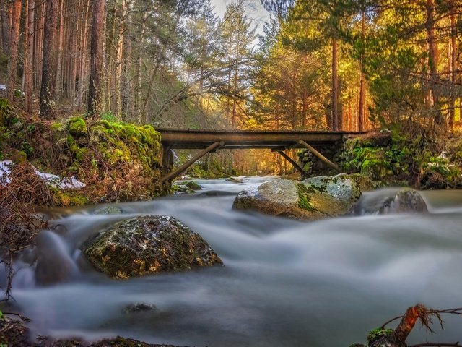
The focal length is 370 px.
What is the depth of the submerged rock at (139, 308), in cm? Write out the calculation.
Endpoints: (122, 310), (155, 307)
Actual size ≈ 28.2 cm
Apparent size = sqrt((155 - 122)^2 + (310 - 307)^2) = 33 px
Distance = focal length * actual size / apparent size = 370 * 28.2 / 33 = 316.2 cm
